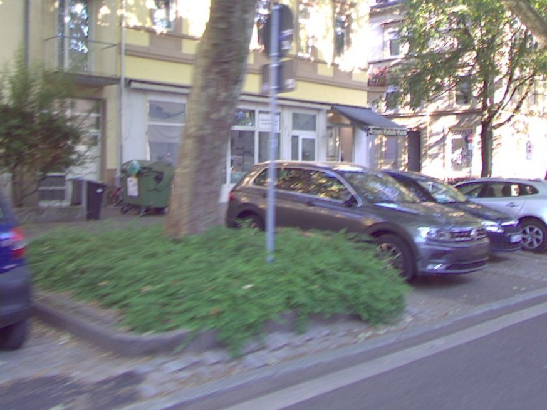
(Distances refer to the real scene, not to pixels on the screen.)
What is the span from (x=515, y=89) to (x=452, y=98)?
20.5 feet

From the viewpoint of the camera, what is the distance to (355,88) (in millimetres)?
27631

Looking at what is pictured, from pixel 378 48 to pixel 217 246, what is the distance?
130 ft

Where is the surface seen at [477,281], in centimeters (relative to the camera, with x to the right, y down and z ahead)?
(290, 105, 938)

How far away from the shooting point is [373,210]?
9.23m

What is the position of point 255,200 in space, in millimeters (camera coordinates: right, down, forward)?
(-307, -72, 10554)

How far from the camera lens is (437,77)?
34460 mm

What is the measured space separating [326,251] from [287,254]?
532mm

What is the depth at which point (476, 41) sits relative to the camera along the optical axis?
117ft

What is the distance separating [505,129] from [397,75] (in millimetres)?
8255

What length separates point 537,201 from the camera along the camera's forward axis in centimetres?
1318

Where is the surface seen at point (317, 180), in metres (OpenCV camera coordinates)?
(0.68, -0.38, 10.01)

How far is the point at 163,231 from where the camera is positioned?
25.1 feet

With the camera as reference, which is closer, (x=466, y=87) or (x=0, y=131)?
(x=0, y=131)

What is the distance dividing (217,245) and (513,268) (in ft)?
19.5

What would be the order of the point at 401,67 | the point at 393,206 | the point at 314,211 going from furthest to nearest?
1. the point at 401,67
2. the point at 314,211
3. the point at 393,206

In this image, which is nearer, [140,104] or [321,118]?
[140,104]

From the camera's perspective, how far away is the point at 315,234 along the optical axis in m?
8.46

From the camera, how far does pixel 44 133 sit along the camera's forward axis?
1327 cm

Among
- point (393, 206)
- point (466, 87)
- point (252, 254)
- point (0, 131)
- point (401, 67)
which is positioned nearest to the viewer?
point (252, 254)

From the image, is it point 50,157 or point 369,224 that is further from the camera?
point 50,157

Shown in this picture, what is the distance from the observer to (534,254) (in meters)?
12.5

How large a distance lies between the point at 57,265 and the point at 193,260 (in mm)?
1849
